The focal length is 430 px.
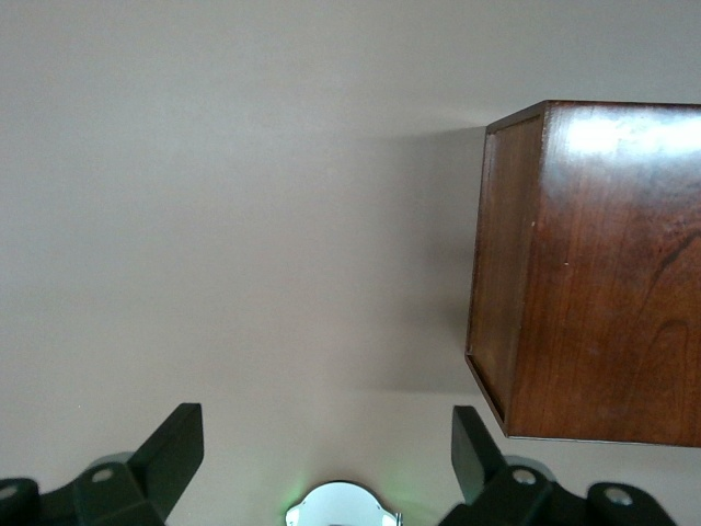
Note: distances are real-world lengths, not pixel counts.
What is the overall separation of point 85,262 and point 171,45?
34.5 centimetres

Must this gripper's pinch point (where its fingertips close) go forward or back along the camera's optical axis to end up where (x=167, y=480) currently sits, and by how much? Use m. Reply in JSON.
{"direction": "back", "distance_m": 0.041}

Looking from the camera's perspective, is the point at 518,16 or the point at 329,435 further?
the point at 329,435

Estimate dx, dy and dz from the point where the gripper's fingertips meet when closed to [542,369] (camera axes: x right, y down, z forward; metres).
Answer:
(0.204, 0.043, 0.270)

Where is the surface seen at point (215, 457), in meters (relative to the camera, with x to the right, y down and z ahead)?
(-0.233, 0.319, 0.708)

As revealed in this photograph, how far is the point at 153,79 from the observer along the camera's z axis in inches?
23.23

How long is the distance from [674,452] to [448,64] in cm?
69.4

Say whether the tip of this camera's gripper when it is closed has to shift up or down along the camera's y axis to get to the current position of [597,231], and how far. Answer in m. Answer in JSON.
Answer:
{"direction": "up", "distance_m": 0.097}

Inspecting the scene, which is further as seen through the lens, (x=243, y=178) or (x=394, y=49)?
(x=243, y=178)

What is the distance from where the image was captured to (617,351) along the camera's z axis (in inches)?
16.80

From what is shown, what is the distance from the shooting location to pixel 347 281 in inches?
25.16

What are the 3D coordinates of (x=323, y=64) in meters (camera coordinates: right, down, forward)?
(-0.041, -0.279, 0.579)

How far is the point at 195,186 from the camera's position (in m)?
0.619

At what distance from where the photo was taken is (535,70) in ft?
1.873

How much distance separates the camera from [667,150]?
0.387 meters

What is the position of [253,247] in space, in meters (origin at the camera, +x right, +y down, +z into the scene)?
(-0.150, -0.031, 0.634)

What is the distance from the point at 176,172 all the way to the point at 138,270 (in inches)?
6.40

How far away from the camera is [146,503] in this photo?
89 mm

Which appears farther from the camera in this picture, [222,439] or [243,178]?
[222,439]

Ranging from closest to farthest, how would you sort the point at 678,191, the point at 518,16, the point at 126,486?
the point at 126,486
the point at 678,191
the point at 518,16

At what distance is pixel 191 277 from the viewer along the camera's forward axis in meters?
0.647

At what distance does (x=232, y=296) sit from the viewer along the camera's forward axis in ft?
2.134

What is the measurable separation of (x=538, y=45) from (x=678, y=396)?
0.458 meters

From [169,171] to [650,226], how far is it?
60.0 centimetres

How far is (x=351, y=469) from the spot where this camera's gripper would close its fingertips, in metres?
0.605

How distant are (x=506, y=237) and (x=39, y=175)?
0.662 m

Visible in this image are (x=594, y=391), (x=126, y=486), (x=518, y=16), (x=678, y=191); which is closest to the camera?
(x=126, y=486)
